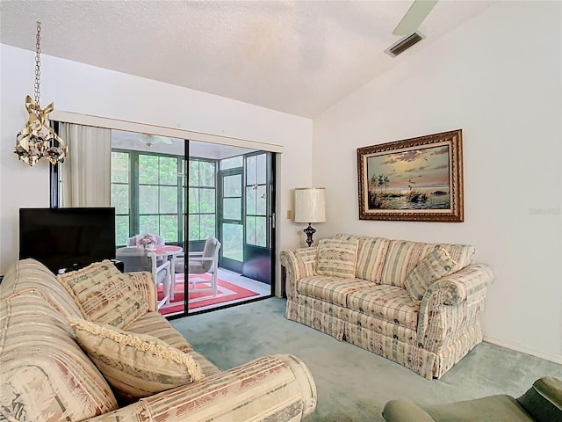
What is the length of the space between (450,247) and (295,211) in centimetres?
193

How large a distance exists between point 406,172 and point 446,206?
1.87 feet

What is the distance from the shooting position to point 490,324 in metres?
2.89

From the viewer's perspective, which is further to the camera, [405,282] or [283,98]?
[283,98]

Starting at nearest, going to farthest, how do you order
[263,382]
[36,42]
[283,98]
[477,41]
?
[263,382]
[36,42]
[477,41]
[283,98]

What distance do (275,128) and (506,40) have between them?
2582mm

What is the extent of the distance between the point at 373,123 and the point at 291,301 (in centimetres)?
235

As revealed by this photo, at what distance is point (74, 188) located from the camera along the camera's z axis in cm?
280

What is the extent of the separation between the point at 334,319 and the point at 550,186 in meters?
2.15

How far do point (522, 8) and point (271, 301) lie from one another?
3.97 meters

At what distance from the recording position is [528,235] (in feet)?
8.75

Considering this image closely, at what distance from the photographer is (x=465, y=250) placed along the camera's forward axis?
2.79 metres

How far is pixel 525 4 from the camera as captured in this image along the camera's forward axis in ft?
8.76

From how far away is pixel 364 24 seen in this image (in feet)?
9.29

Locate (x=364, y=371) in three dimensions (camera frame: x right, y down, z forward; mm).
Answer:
(637, 1217, 2348)

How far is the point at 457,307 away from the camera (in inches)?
93.5

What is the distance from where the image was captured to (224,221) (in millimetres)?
4230

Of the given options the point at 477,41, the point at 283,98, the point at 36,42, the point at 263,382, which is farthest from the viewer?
the point at 283,98

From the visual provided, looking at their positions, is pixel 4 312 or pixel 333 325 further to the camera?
pixel 333 325

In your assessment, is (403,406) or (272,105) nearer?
(403,406)

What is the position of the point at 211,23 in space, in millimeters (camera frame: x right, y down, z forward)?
(-584, -1569, 2586)

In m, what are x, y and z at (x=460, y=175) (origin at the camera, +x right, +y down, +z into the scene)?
(1.76, -0.35, 3.04)

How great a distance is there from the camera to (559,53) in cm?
251
